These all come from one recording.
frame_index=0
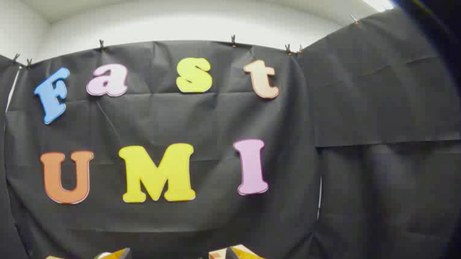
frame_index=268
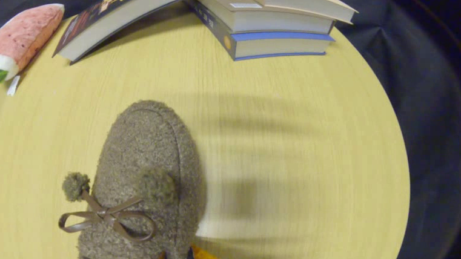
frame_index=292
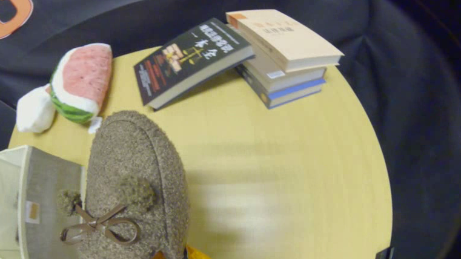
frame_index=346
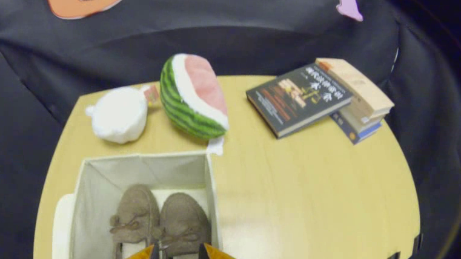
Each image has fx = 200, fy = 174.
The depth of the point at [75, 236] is 15 centimetres.
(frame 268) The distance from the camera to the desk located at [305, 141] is 19 centimetres.
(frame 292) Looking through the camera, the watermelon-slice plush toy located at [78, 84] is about 34 centimetres away.
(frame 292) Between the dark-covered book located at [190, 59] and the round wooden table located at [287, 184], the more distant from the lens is the dark-covered book.
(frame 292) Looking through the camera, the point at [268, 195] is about 32 centimetres away.
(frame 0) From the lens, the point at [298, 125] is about 107 centimetres away.
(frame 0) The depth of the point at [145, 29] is 111 centimetres.
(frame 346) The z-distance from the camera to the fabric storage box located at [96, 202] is 23 centimetres.
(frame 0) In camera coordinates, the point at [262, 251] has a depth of 85 centimetres.
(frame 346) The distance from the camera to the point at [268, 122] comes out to 50 centimetres.
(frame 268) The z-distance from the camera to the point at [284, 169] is 17 centimetres.
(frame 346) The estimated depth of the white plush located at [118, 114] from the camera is 39 centimetres.
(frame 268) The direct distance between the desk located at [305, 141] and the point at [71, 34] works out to 36 centimetres.
